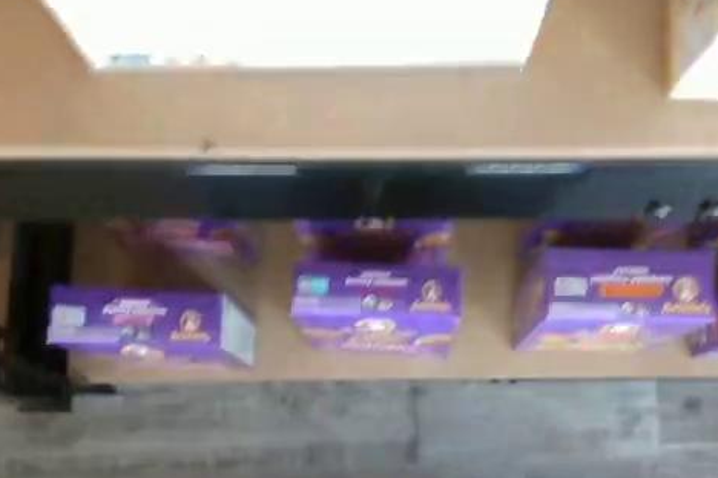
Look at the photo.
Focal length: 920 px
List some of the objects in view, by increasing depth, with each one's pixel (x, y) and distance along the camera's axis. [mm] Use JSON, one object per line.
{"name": "purple snack box", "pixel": [137, 324], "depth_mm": 753}
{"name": "purple snack box", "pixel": [585, 299], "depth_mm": 753}
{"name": "purple snack box", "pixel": [416, 310], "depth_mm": 757}
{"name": "purple snack box", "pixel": [378, 241], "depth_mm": 856}
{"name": "purple snack box", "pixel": [220, 238], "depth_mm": 892}

